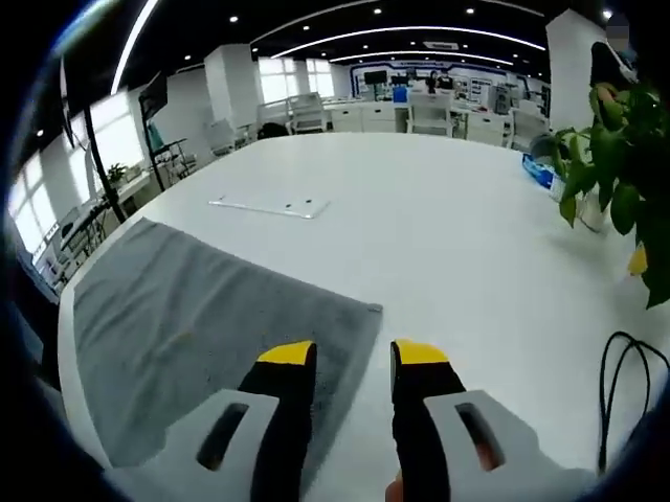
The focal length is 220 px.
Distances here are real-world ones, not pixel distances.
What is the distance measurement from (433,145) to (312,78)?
22.200ft

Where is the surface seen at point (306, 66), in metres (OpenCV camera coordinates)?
(-1.198, -5.326, 4.965)

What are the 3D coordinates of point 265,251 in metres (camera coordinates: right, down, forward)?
(-0.099, 0.009, 0.260)

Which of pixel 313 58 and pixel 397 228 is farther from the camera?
pixel 313 58

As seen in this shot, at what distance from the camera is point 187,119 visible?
325.0 centimetres

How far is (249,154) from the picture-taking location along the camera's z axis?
75.5 cm

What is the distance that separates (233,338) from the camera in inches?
6.54

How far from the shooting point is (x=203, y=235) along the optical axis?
311mm

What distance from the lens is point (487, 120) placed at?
167.5cm

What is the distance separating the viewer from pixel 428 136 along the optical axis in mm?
673

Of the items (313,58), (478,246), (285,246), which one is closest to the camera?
(478,246)

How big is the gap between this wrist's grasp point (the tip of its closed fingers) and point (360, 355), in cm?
3.5

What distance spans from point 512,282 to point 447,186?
223 millimetres

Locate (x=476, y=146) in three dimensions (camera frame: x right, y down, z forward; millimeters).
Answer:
(418, -312, 570)

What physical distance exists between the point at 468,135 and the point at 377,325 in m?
2.442

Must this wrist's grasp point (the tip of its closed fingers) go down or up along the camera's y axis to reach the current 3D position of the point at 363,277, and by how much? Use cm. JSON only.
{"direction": "up", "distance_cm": 2.3}

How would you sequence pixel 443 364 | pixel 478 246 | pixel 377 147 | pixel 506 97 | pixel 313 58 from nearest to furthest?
pixel 443 364 → pixel 478 246 → pixel 377 147 → pixel 506 97 → pixel 313 58

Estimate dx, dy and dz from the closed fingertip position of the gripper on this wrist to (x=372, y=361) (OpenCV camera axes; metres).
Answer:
(0.008, 0.030, 0.017)

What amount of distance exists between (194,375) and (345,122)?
2776mm

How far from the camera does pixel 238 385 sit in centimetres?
13.1

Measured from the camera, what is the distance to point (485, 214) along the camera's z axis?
0.900 ft

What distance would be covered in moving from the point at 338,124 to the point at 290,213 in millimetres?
2567

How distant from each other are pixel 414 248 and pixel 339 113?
8.774 feet

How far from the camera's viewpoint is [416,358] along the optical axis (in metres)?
0.084

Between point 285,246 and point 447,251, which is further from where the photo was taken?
point 285,246

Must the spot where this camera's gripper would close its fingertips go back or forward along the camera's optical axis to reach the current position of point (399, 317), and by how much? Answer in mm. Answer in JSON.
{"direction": "forward", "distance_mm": 45}

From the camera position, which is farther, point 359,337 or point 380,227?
point 380,227
